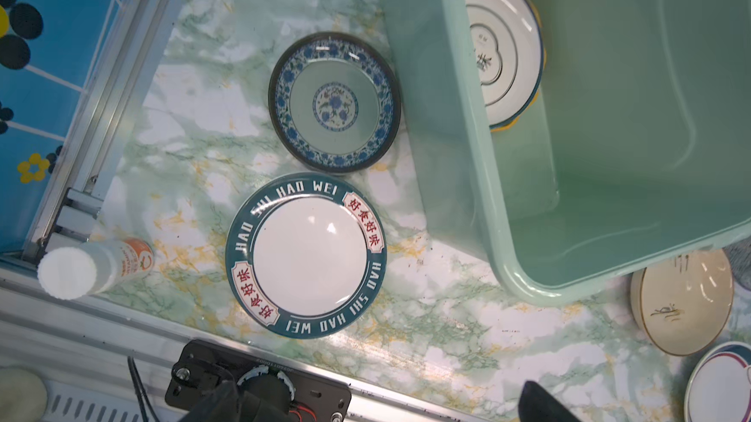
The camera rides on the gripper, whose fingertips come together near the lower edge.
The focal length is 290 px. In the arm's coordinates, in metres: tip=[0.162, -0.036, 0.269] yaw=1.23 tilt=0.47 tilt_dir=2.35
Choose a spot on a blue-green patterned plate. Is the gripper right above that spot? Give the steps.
Blue-green patterned plate: pixel (334, 102)
Where the gripper would land: (326, 266)
Offset right in the picture ≈ 0.010 m
Offset up in the picture ≈ 0.186 m
Picture right, in the arm's axes = (cos(yaw), sin(yaw)) = (cos(1.23), sin(1.23)) = (0.334, 0.942)
Picture up, in the arm's axes = (-sin(yaw), cos(yaw)) = (-0.942, 0.334)
Move = offset right · picture right + offset up · picture up = 0.010 · (0.334, 0.942) + 0.186 · (-0.942, 0.334) = (-0.172, 0.072) m
Target = tip + move = (0.162, -0.036) + (-0.172, 0.072) = (-0.010, 0.036) m
Length of the move = √((-0.172)² + 0.072²) = 0.186 m
Lined up (within 0.02 m)? 0.186 ≥ 0.02, so no
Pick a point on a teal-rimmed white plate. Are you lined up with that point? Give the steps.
Teal-rimmed white plate: pixel (306, 256)
Where the gripper would land: (326, 266)
Offset right in the picture ≈ -0.025 m
Offset up in the picture ≈ 0.013 m
Picture right, in the arm's axes = (cos(yaw), sin(yaw)) = (cos(1.23), sin(1.23)) = (0.334, 0.942)
Picture up, in the arm's axes = (-sin(yaw), cos(yaw)) = (-0.942, 0.334)
Move = offset right · picture right + offset up · picture up = -0.025 · (0.334, 0.942) + 0.013 · (-0.942, 0.334) = (-0.021, -0.019) m
Target = tip + move = (0.162, -0.036) + (-0.021, -0.019) = (0.141, -0.055) m
Length of the move = √((-0.021)² + (-0.019)²) = 0.028 m
Lined up (within 0.02 m)? 0.028 ≥ 0.02, so no
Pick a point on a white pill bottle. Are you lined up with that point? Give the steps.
White pill bottle: pixel (90, 268)
Where the gripper would land: (326, 266)
Offset right in the picture ≈ -0.199 m
Offset up in the picture ≈ 0.016 m
Picture right, in the arm's axes = (cos(yaw), sin(yaw)) = (cos(1.23), sin(1.23)) = (0.334, 0.942)
Picture up, in the arm's axes = (-sin(yaw), cos(yaw)) = (-0.942, 0.334)
Move = offset right · picture right + offset up · picture up = -0.199 · (0.334, 0.942) + 0.016 · (-0.942, 0.334) = (-0.082, -0.182) m
Target = tip + move = (0.162, -0.036) + (-0.082, -0.182) = (0.080, -0.218) m
Length of the move = √((-0.082)² + (-0.182)²) = 0.200 m
Lined up (within 0.02 m)? 0.200 ≥ 0.02, so no
